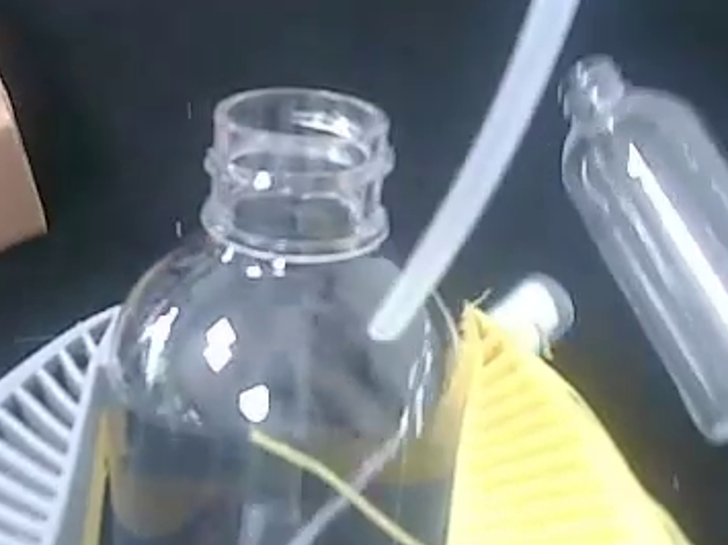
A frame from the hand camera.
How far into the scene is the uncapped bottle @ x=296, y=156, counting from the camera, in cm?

Depth: 10.3 centimetres.

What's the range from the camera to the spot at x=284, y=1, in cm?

The depth is 36.3 centimetres.

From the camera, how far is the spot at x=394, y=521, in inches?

Around 4.3 inches.

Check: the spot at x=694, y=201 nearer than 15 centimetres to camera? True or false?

false

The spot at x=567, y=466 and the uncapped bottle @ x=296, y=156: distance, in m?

Approximately 0.044 metres.

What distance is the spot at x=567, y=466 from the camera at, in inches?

Somewhere near 4.1 inches.

